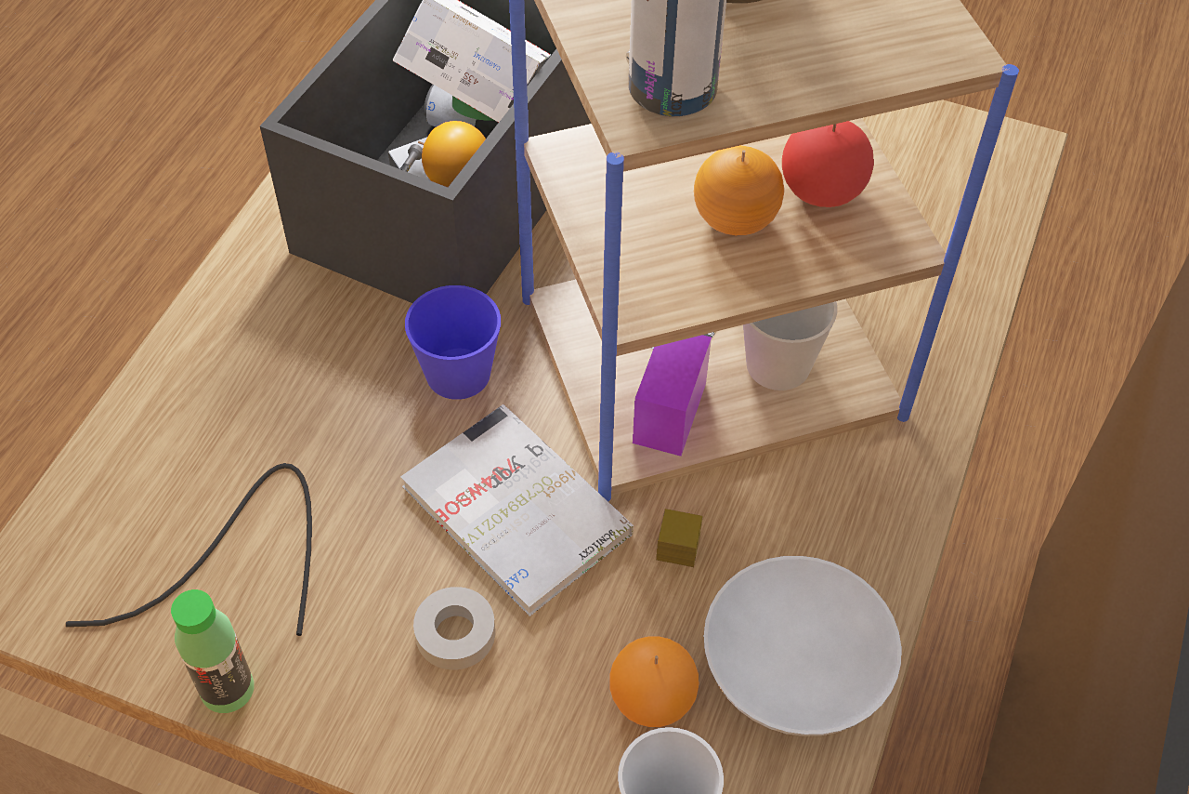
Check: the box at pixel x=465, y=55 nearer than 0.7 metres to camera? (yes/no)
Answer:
no
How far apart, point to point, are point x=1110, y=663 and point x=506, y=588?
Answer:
about 0.5 metres
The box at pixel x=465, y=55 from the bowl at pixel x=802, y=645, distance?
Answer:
about 0.6 metres
